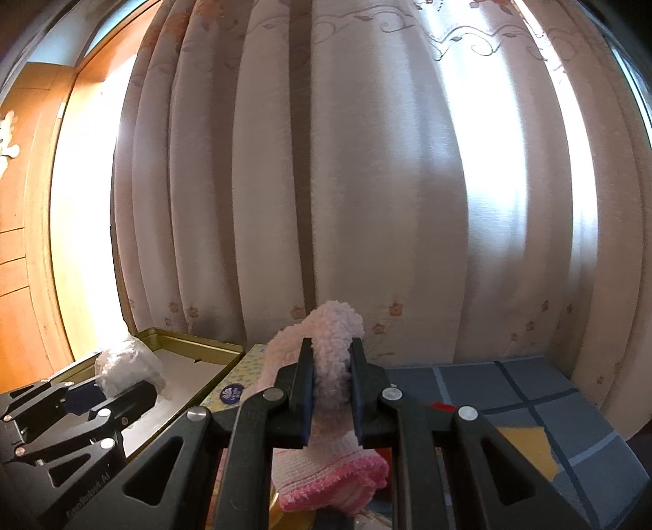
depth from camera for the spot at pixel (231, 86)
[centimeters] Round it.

The depth is 26 cm.

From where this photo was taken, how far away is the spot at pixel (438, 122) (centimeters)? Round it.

Approximately 23 cm.

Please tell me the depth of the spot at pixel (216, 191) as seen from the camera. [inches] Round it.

12 in from the camera.

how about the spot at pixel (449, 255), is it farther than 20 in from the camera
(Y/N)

N

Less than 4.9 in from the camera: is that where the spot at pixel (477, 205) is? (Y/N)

N

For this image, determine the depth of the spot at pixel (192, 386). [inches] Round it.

The spot at pixel (192, 386) sits about 10 in away.

